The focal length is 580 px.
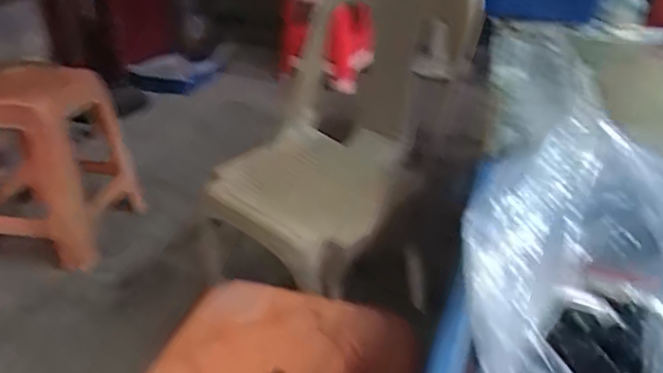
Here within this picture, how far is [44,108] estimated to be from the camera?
145.8 cm

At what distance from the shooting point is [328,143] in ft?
4.348

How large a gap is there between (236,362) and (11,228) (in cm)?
122.8

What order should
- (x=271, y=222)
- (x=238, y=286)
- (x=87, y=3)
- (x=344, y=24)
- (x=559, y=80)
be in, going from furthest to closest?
(x=344, y=24) > (x=87, y=3) > (x=271, y=222) > (x=559, y=80) > (x=238, y=286)

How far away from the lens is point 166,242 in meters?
1.789

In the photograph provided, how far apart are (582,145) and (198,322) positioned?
48.9 centimetres

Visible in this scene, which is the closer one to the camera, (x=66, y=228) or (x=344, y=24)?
(x=66, y=228)

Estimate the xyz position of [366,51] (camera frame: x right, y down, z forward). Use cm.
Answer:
(16.0, -62.5, 265.8)

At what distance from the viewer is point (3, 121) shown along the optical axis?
1458mm

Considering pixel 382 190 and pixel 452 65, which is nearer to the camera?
pixel 382 190

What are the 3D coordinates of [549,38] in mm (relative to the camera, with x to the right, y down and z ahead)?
(429, -292, 1144)

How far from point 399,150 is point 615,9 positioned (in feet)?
1.974

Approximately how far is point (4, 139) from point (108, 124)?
2.146ft

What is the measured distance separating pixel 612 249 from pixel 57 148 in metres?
1.405

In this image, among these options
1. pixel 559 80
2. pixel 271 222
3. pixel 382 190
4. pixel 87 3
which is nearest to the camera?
pixel 559 80

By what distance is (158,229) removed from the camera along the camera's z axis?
1.804m

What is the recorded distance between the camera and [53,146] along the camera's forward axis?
147.2 centimetres

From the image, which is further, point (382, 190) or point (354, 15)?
point (354, 15)

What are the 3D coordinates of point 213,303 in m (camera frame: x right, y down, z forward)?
(-0.149, 0.147, 0.725)

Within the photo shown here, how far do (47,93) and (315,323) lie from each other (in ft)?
3.751

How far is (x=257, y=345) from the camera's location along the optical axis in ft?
2.150

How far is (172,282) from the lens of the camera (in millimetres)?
1433

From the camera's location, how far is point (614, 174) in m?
0.365
